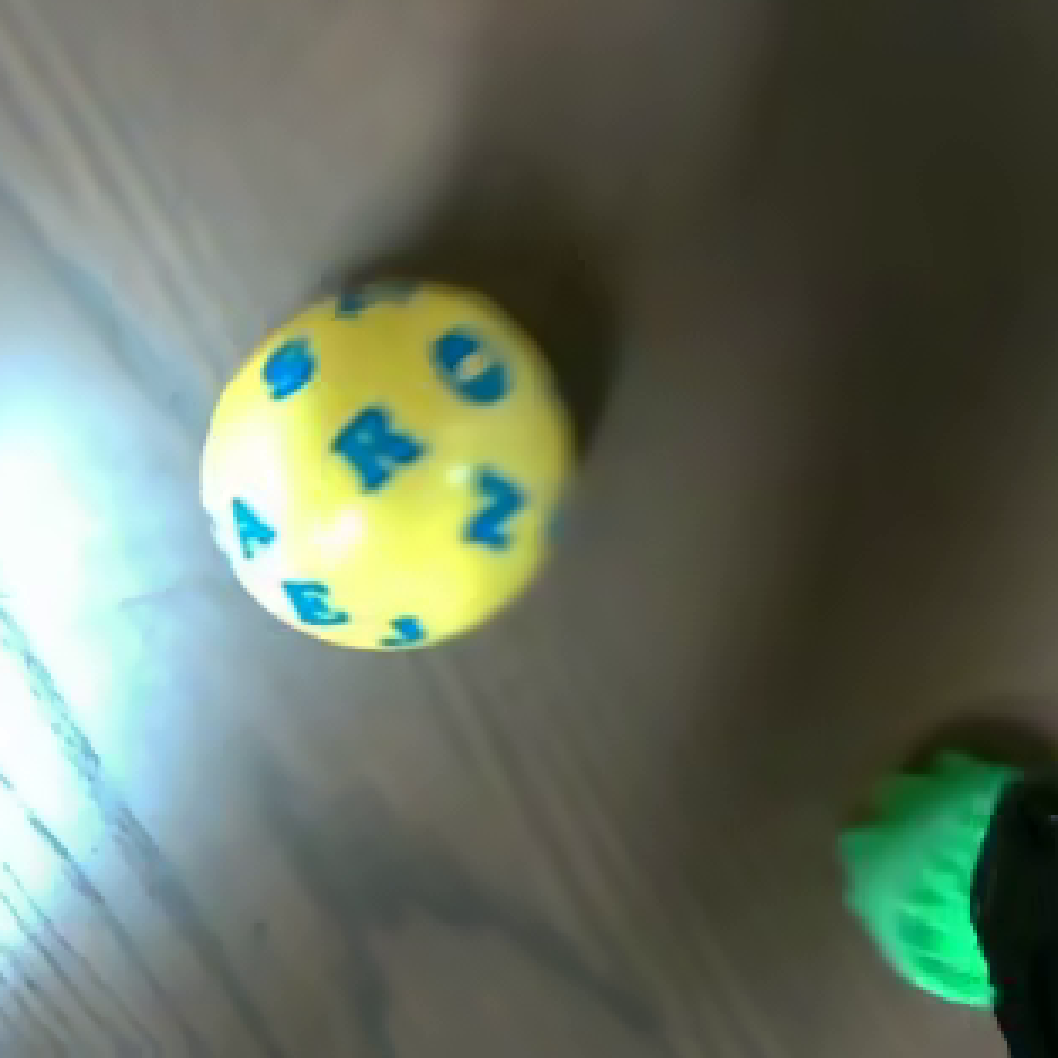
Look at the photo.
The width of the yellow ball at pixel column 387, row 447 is 6.3 centimeters.
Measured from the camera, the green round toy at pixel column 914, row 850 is 23.8 centimeters away.
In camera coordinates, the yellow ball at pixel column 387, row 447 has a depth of 17.1 centimeters.
